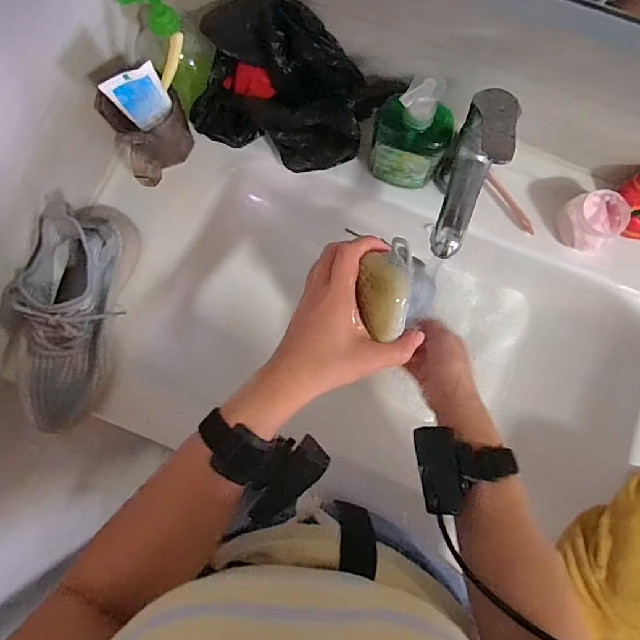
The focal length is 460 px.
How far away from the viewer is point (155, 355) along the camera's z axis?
56.6cm

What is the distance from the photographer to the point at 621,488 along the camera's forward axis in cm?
49.7

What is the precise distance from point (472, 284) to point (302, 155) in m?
0.304

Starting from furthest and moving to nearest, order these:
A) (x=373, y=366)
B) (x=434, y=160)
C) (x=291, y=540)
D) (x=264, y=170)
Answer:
(x=264, y=170) → (x=434, y=160) → (x=291, y=540) → (x=373, y=366)

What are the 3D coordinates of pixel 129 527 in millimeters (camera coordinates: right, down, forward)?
(-129, 138, 343)

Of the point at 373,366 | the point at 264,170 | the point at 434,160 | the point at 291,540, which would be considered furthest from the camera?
the point at 264,170

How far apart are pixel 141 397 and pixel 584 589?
50.6cm

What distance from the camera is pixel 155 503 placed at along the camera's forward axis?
13.70 inches

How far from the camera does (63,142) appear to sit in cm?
46.3

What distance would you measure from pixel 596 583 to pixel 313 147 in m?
0.540

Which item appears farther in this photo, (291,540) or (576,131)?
(576,131)

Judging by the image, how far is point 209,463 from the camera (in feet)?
1.155

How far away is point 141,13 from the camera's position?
0.476 m

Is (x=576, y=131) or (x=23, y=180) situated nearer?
(x=23, y=180)

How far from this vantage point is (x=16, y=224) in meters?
0.459

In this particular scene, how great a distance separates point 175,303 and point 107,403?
0.133 m

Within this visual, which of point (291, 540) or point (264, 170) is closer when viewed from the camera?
point (291, 540)

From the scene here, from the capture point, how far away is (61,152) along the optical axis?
466mm

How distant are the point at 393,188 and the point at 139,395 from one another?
0.390m

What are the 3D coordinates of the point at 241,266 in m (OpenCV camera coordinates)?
(-0.105, -0.079, 0.620)

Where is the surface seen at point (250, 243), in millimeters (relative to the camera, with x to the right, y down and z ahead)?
(-94, -110, 622)

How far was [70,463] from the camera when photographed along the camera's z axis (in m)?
0.780

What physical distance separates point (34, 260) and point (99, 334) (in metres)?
0.102
